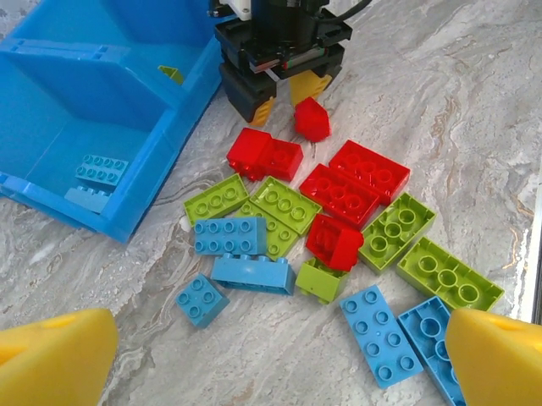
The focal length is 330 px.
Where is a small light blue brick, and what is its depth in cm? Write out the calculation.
Position in the image: (241, 236)
Opposite edges: (196, 238), (266, 235)
Apparent size = sqrt((266 - 196)^2 + (238 - 235)^2) = 70 px
Physical size: about 6.5 cm
Depth = focal length * physical size / apparent size = 330 * 6.5 / 70 = 30.6 cm
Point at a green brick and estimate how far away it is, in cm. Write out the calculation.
Position in the image: (407, 219)
Opposite edges: (363, 261), (421, 203)
Apparent size = sqrt((421 - 363)^2 + (261 - 203)^2) = 82 px
Physical size: about 6.6 cm
Depth = focal length * physical size / apparent size = 330 * 6.6 / 82 = 26.6 cm
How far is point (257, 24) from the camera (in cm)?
25.8
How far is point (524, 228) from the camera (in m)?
0.258
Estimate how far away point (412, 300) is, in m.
0.254
